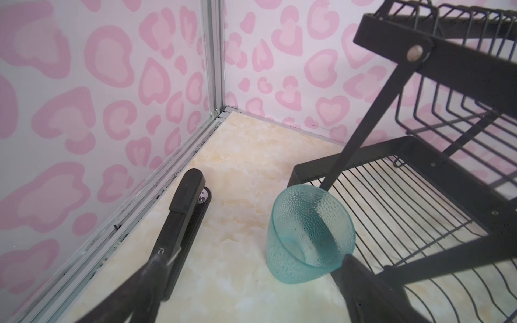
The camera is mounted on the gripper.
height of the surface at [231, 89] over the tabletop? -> The surface at [231, 89] is 0.029 meters above the tabletop.
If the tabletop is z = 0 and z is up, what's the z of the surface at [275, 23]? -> Relative to the tabletop, the height of the surface at [275, 23] is 0.186 meters.
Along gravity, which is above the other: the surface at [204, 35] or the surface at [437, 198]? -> The one that's higher is the surface at [204, 35].
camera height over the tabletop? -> The camera is 0.271 meters above the tabletop.
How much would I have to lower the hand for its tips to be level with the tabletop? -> The fingertips are 0.168 meters off the tabletop.
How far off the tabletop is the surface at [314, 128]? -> Relative to the tabletop, the height of the surface at [314, 128] is 0.000 meters.
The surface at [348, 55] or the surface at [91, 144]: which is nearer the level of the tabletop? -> Of the surface at [348, 55] and the surface at [91, 144], the surface at [91, 144] is lower.
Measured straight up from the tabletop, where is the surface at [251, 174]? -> Relative to the tabletop, the height of the surface at [251, 174] is 0.000 meters.
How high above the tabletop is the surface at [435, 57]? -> Relative to the tabletop, the height of the surface at [435, 57] is 0.242 meters.
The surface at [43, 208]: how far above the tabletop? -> Relative to the tabletop, the height of the surface at [43, 208] is 0.047 meters.
